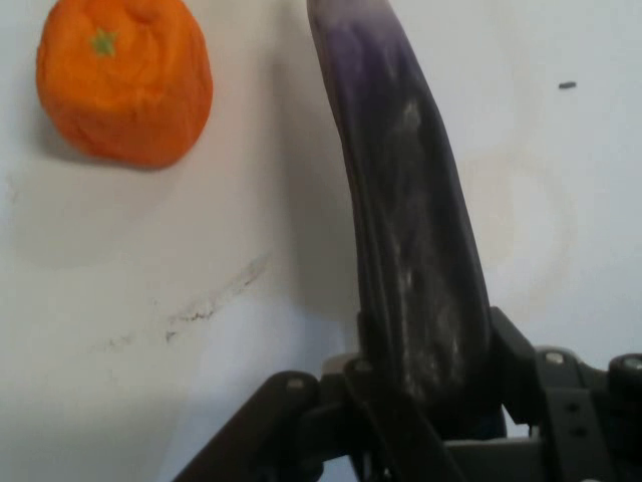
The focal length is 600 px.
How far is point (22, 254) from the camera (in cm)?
23.3
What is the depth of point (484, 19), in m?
0.271
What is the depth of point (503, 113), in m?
0.265
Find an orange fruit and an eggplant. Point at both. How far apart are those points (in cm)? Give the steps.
Orange fruit: at (123, 75), depth ≈ 20.0 cm
Eggplant: at (424, 328), depth ≈ 16.2 cm
Offset in the image plane ≈ 12.0 cm
Depth offset = 20.0 − 16.2 = 3.8 cm
Straight-line distance = √(offset in the image plane² + depth offset²) = √(12.0² + 3.8²) = 12.6 cm
